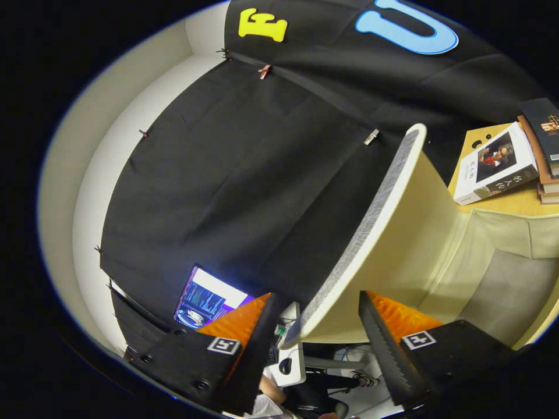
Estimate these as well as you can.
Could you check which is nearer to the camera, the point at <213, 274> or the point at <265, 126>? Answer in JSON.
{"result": "point at <213, 274>"}
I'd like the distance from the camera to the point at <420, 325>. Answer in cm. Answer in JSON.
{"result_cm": 6.2}
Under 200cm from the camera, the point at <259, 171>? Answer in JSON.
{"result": true}
